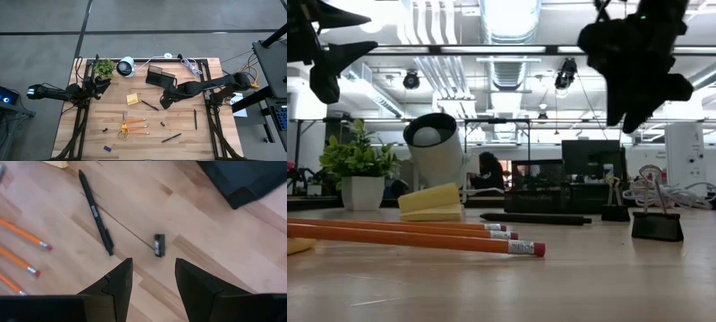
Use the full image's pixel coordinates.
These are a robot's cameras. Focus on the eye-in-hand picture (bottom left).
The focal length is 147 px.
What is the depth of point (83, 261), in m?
0.24
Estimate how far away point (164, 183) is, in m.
0.22
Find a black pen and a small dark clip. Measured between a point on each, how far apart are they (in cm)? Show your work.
Black pen: pixel (95, 212), depth ≈ 22.4 cm
Small dark clip: pixel (160, 244), depth ≈ 21.3 cm
Difference in the image plane ≈ 10.9 cm
Depth difference = 22.4 − 21.3 = 1.1 cm
Straight-line distance = √(difference in the image plane² + depth difference²) = √(10.9² + 1.1²) = 11.0 cm
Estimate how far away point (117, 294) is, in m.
0.06
